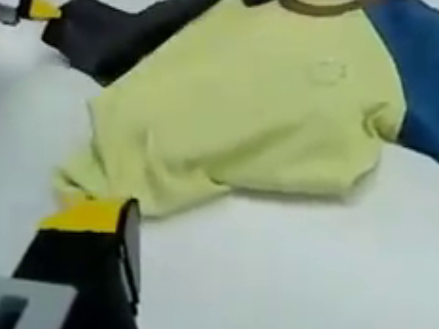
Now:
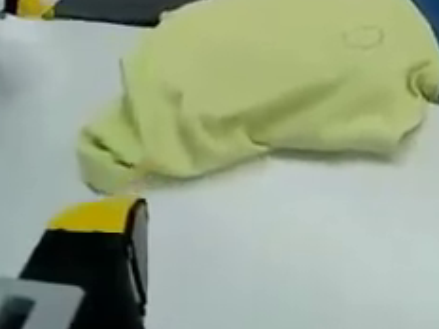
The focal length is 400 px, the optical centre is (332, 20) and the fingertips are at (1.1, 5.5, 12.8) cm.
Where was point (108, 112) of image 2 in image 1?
[78, 151]
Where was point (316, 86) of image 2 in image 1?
[278, 125]
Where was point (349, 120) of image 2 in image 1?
[306, 160]
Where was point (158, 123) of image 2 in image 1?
[124, 163]
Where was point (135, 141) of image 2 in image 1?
[104, 180]
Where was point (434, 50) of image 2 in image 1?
[395, 86]
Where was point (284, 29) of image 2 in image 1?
[252, 63]
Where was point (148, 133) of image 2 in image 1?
[115, 172]
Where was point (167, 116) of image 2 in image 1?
[133, 156]
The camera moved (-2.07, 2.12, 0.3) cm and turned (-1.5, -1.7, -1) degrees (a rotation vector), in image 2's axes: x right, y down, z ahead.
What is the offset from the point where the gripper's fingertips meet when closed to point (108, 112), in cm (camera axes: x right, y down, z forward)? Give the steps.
In image 1: (78, 151)
Lens distortion: too large to triangulate
Depth by eye ≈ 25.2 cm
Right of the camera ≈ -16.2 cm
Down from the camera ≈ 6.7 cm
From the fingertips = (right, down, depth) - fingertips = (-16.2, 6.7, 25.2) - (1.1, 5.5, 12.8) = (-17.3, 1.2, 12.4) cm
Between the fingers? no
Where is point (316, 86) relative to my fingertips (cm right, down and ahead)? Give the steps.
In image 1: (278, 125)
Lens distortion: too large to triangulate
Depth by eye ≈ 25.8 cm
Right of the camera = (x - centre x) * depth / focal length = (316 - 332) * 25.8 / 400 = -1.0 cm
Down from the camera = (y - centre y) * depth / focal length = (86 - 20) * 25.8 / 400 = 4.3 cm
From the fingertips = (right, down, depth) - fingertips = (-1.0, 4.3, 25.8) - (1.1, 5.5, 12.8) = (-2.1, -1.2, 13.0) cm
Between the fingers? no
